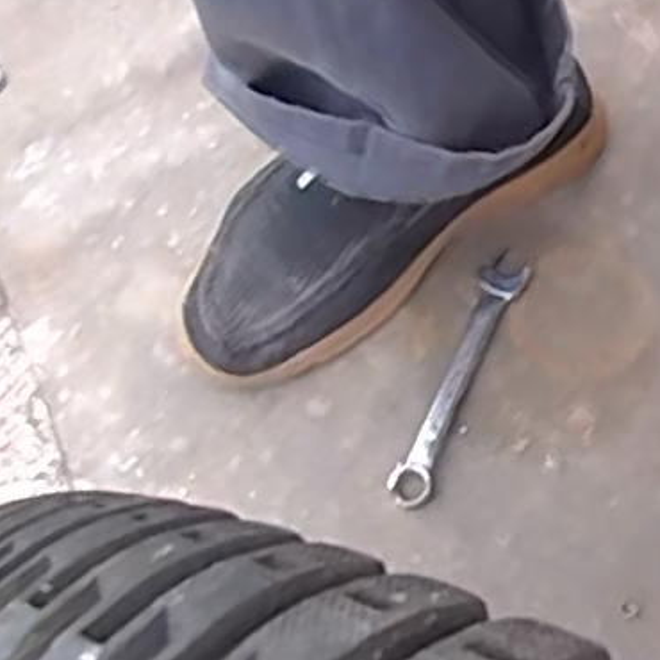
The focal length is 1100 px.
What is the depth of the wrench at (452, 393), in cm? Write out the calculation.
Edges: (508, 254), (395, 503)
Actual span across the view ≈ 14.6 cm
Span in pixels = √((508 − 395)² + (503 − 254)²) = 273 px
Depth = focal length × actual span / span in pixels = 1100 × 14.6 / 273 = 58.8 cm
